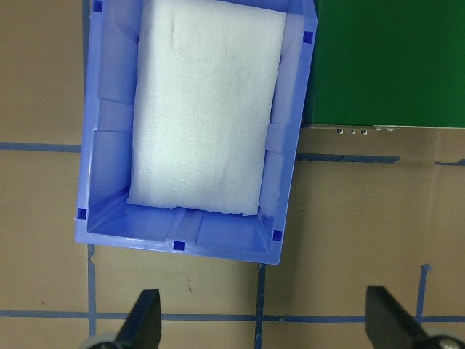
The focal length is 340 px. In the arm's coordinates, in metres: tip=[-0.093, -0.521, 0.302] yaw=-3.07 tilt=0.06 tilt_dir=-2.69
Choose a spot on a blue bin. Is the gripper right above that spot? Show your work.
Blue bin: at (107, 221)
Spot straight below the gripper: (234, 200)
Gap right in the picture: about -0.139 m
Gap up in the picture: about -0.007 m
Picture right, in the arm's axes = (cos(yaw), sin(yaw)) = (cos(-3.07), sin(-3.07)) = (-0.997, -0.072)
Picture up, in the arm's axes = (-sin(yaw), cos(yaw)) = (0.072, -0.997)
Move = gap right * picture right + gap up * picture up = -0.139 * (-0.997, -0.072) + (-0.007) * (0.072, -0.997) = (0.138, 0.017) m
New position = tip + move = (-0.093, -0.521) + (0.138, 0.017) = (0.045, -0.504) m
Length of the move = sqrt(0.138^2 + 0.017^2) = 0.139 m
Lined up (within 0.02 m)? 0.139 >= 0.02, so no
